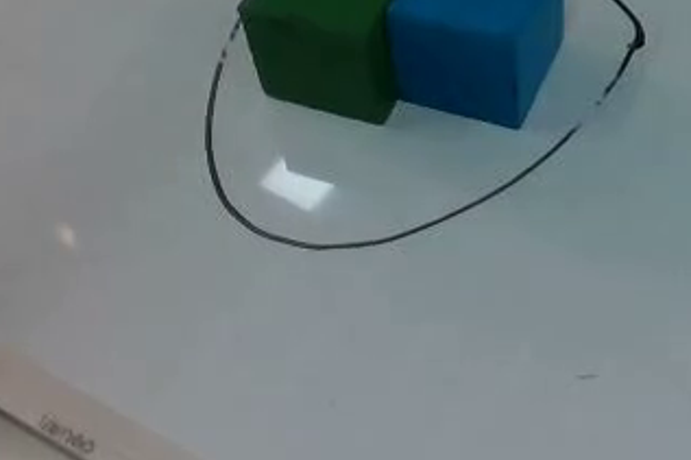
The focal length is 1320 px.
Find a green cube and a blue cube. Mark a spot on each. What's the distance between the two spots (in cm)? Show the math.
Green cube: pixel (314, 9), depth ≈ 46.2 cm
Blue cube: pixel (474, 20), depth ≈ 45.6 cm
Gap across the image ≈ 5.6 cm
Depth gap = 46.2 − 45.6 = 0.6 cm
Distance = √(gap across the image² + depth gap²) = √(5.6² + 0.6²) = 5.6 cm
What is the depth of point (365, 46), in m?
0.457
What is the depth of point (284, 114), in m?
0.500
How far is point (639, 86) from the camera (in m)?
0.505
